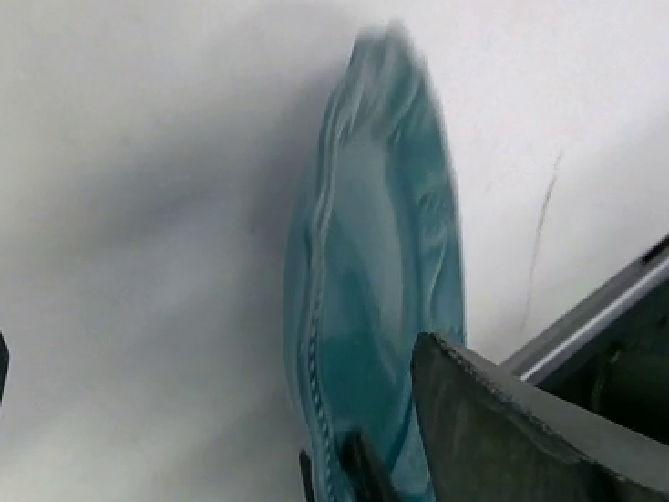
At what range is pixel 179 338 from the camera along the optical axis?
296 mm

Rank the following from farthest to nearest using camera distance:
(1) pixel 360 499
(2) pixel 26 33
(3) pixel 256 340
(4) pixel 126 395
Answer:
(3) pixel 256 340 > (4) pixel 126 395 > (2) pixel 26 33 > (1) pixel 360 499

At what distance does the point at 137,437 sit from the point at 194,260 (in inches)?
3.06

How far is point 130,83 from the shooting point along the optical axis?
277 millimetres

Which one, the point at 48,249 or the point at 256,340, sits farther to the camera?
the point at 256,340

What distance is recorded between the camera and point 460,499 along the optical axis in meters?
0.121

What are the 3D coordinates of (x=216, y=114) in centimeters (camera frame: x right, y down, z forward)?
(-5.0, -5.8, 29.8)

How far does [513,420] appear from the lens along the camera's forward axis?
9.9 cm

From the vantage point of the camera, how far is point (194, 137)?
0.294 m

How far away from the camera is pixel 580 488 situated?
80 mm

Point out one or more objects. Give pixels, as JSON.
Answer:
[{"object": "plate", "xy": [383, 238]}]

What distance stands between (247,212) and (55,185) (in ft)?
0.272

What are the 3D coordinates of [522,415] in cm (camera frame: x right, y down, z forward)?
(2.5, 2.2, 10.1)

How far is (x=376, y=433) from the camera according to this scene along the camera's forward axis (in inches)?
10.27

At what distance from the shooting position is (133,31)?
0.276 m

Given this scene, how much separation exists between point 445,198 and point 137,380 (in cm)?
15.2

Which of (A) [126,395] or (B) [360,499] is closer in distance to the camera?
(B) [360,499]

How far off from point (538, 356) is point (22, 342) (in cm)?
27.6
